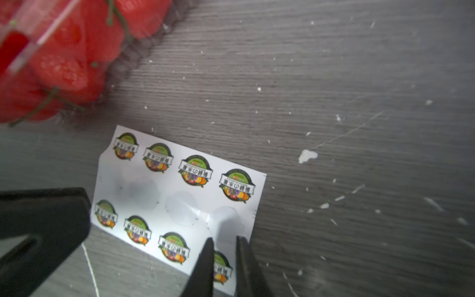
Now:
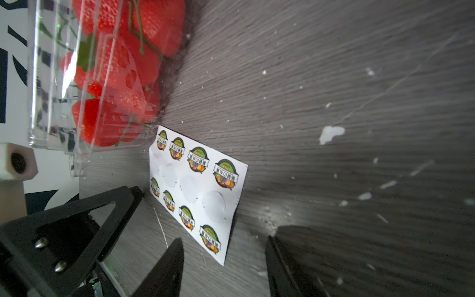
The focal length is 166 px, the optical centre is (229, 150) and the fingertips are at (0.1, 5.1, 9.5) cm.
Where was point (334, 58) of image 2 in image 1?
[317, 99]
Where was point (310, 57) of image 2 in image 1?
[300, 91]
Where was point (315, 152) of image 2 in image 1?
[294, 168]
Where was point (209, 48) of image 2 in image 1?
[201, 41]
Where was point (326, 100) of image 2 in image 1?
[308, 129]
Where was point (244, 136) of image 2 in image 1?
[230, 142]
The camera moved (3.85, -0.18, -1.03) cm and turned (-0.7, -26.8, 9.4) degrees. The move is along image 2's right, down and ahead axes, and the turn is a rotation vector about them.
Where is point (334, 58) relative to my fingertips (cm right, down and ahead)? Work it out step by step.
Match in image 1: (317, 99)
Lens distortion: small
With the camera's turn undone = (317, 99) rotated by (0.7, 26.8, -9.4) degrees = (446, 41)
Disparity in x = 446 − 334 = 112 px
Pixels from centre = 446 − 229 = 217 px
Depth = (focal length × move right − pixels from centre × move ahead) / disparity = (166 × 3.85 − 217 × (-1.03)) / 112 = (639.1 − (-223.51)) / 112 = 862.61 / 112 = 7.7 cm
Right of the camera ≈ 4.9 cm
Down from the camera ≈ -4.0 cm
Offset = (right, down, depth) − fingertips = (4.9, -4.0, 7.7) − (0.1, 5.1, 9.5) = (4.8, -9.1, -1.8) cm
If I closed now, would that point be between the fingertips? no
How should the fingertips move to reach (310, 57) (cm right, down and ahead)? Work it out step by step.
Match in image 1: (300, 91)
Lens distortion: small
With the camera's turn undone = (300, 91) rotated by (0.7, 26.8, -9.4) degrees = (408, 41)
Disparity in x = 408 − 310 = 98 px
Pixels from centre = 408 − 229 = 179 px
Depth = (focal length × move right − pixels from centre × move ahead) / disparity = (166 × 3.85 − 179 × (-1.03)) / 98 = (639.1 − (-184.37)) / 98 = 823.47 / 98 = 8.4 cm
Right of the camera ≈ 4.1 cm
Down from the camera ≈ -4.4 cm
Offset = (right, down, depth) − fingertips = (4.1, -4.4, 8.4) − (0.1, 5.1, 9.5) = (4.0, -9.5, -1.1) cm
If I closed now, would that point be between the fingertips? no
